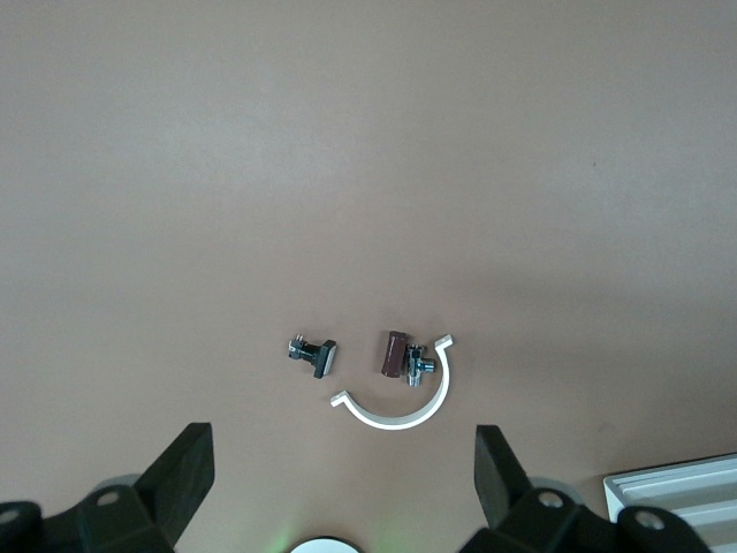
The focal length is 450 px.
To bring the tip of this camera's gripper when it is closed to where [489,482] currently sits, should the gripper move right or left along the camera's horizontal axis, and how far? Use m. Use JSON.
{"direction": "right", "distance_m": 0.045}

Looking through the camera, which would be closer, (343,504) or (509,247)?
(509,247)

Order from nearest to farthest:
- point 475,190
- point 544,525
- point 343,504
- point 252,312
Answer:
point 544,525 < point 475,190 < point 252,312 < point 343,504

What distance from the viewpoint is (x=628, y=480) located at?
0.655 meters

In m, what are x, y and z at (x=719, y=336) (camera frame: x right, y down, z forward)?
(0.496, 0.079, 0.632)

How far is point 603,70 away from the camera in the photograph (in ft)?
1.892

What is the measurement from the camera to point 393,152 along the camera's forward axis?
604 millimetres

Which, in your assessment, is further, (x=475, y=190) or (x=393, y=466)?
(x=393, y=466)

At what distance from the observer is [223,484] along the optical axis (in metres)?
0.699

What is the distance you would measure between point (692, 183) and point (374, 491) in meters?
0.635

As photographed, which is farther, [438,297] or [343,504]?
[343,504]

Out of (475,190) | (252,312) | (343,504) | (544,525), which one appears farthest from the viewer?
(343,504)

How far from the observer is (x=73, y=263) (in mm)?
646

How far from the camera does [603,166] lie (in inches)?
23.52

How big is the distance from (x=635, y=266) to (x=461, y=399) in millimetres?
308

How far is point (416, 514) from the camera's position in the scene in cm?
69.6

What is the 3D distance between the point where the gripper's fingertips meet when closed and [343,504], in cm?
60.7

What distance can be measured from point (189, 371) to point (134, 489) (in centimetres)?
60.4

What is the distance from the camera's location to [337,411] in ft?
2.204

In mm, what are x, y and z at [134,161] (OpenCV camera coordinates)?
(-332, -167, 618)

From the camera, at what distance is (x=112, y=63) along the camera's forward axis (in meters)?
0.597

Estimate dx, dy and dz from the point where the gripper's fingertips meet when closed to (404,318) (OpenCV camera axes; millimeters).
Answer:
(57, -9, 479)

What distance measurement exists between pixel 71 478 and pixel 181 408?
8.82 inches

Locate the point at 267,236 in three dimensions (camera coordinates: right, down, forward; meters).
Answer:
(-0.147, -0.063, 0.630)

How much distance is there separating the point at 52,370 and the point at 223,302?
11.58 inches

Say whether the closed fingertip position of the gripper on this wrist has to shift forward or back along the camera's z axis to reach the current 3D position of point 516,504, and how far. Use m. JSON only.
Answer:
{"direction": "back", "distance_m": 0.054}

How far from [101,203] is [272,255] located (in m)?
0.254
